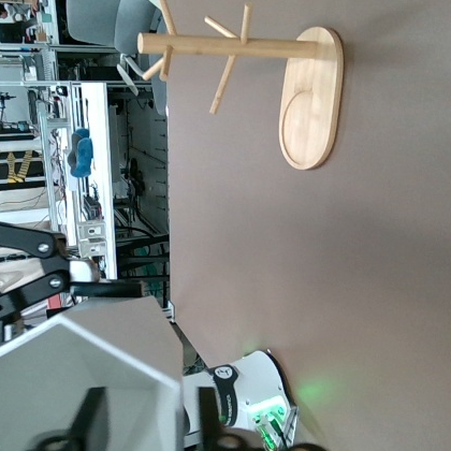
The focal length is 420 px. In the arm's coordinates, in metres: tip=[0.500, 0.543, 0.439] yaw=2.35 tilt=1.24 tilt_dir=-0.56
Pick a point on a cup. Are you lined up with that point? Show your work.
Cup: pixel (47, 394)
Spot straight below the gripper: (150, 408)
Gap right in the picture ≈ -0.018 m
Gap up in the picture ≈ 0.003 m
Picture right, in the arm's axes = (cos(yaw), sin(yaw)) = (cos(2.35), sin(2.35)) = (-0.703, 0.711)
Picture up, in the arm's axes = (-sin(yaw), cos(yaw)) = (-0.711, -0.703)
Move = gap right * picture right + gap up * picture up = -0.018 * (-0.703, 0.711) + 0.003 * (-0.711, -0.703) = (0.011, -0.015) m
Goal = tip + move = (0.500, 0.543) + (0.011, -0.015) = (0.511, 0.528) m
Length of the move = sqrt(0.011^2 + (-0.015)^2) = 0.019 m
Lined up (within 0.02 m)? 0.019 < 0.02, so yes
